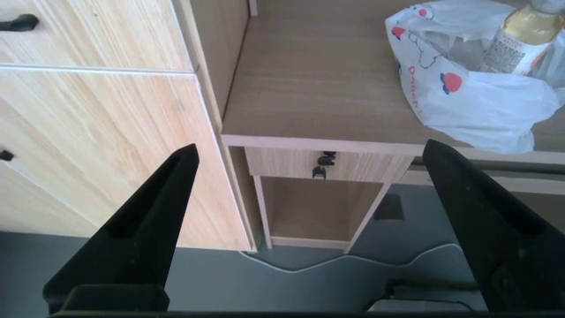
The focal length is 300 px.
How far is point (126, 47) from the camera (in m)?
0.339
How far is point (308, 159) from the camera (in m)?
0.510
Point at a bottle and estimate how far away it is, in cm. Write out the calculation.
Pixel: (526, 34)
Opposite edges: (504, 22), (544, 52)
Apparent span = √((544 − 504)² + (52 − 22)²) = 50 px
Actual span ≈ 6.4 cm
Distance from the camera = focal length × actual span / apparent span = 300 × 6.4 / 50 = 38.4 cm
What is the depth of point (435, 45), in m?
0.555
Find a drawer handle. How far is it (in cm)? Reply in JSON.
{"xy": [26, 21], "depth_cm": 31.2}
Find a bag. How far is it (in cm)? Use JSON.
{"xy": [485, 107], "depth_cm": 39.0}
